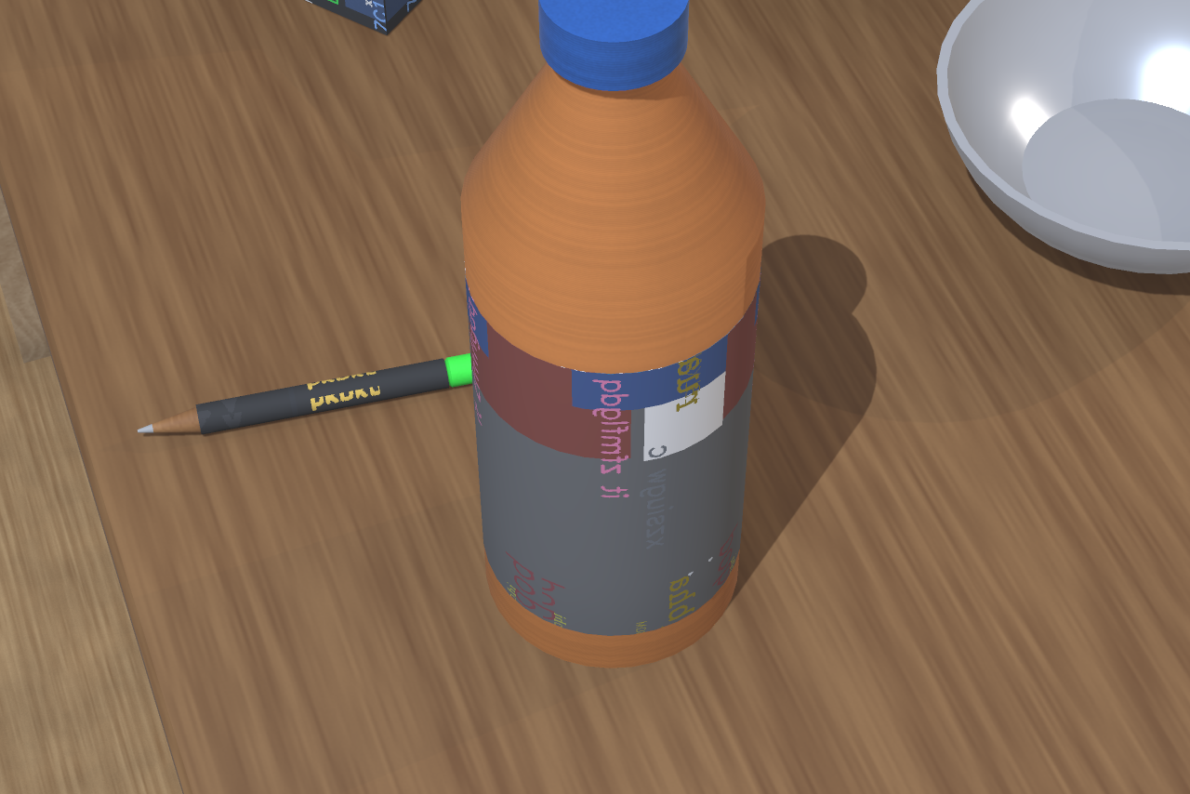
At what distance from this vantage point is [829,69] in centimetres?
74.3

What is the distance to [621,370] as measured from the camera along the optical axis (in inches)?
20.22

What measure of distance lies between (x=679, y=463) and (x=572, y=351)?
1.91 inches

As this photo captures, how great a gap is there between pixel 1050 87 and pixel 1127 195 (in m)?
0.045

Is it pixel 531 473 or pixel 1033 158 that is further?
pixel 1033 158

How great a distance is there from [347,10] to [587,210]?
0.941 ft

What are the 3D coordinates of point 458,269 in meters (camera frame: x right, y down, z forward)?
(-0.039, -0.037, 0.691)

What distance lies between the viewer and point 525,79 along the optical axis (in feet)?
2.429

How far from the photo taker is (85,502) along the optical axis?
1.477 meters

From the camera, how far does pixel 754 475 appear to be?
0.644 meters

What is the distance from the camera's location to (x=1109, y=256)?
2.141 ft

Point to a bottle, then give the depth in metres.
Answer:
(613, 339), 0.505 metres

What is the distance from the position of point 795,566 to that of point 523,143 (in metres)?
0.175

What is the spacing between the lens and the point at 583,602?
58.4 cm

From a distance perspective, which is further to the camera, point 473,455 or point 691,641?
point 473,455

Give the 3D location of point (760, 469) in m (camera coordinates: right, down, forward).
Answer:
(0.044, 0.019, 0.645)

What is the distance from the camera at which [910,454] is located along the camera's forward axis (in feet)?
2.126

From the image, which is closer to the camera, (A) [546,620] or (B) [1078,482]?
(A) [546,620]
